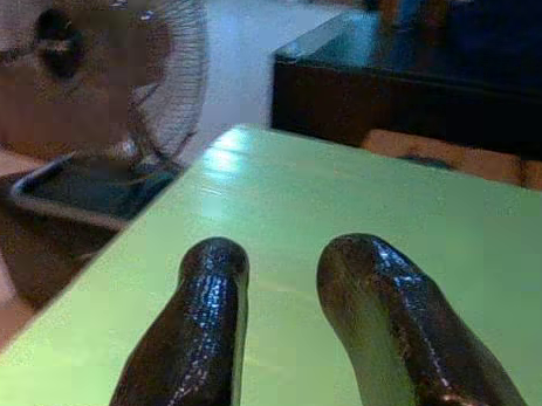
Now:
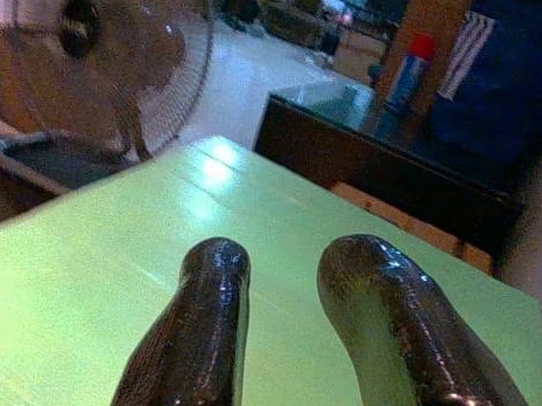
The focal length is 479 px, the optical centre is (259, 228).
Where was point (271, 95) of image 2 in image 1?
[273, 57]
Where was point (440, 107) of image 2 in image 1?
[459, 13]
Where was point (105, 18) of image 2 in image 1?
[81, 28]
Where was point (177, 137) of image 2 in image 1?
[193, 134]
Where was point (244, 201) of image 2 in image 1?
[287, 191]
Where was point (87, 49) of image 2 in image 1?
[73, 67]
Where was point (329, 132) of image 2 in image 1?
[346, 79]
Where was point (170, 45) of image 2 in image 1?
[155, 33]
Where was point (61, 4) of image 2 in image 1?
[31, 24]
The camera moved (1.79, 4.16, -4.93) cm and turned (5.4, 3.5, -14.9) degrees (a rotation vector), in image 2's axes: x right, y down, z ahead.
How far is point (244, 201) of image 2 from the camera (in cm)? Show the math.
Same point in image 1: (287, 191)
Lens distortion: small
With the camera's turn undone = (287, 191) rotated by (-5.4, -3.5, 14.9) degrees = (261, 240)
Shift in y = 240 - 201 = 39 px
Pixels from centre = 240 - 228 = 12 px
Depth = (focal length * move down - pixels from centre * move ahead) / shift = (479 * 4.16 - 12 * (-4.93)) / 39 = (1992.64 - (-59.16)) / 39 = 2051.8 / 39 = 52.6 cm
